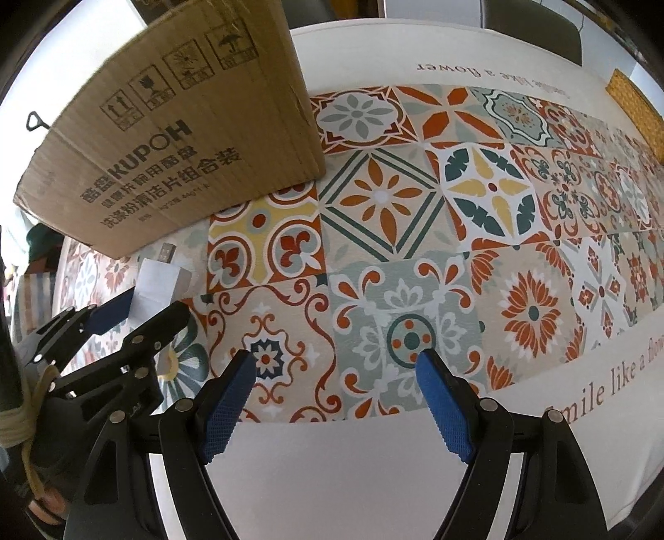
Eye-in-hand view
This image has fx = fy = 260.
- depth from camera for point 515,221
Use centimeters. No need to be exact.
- about 15 centimeters
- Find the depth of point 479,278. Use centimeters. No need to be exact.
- about 15 centimeters
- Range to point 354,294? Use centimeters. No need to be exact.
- about 16 centimeters
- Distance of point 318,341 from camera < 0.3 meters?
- yes
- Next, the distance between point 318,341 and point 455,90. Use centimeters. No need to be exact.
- about 29 centimeters
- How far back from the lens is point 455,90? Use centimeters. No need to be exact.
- about 19 centimeters
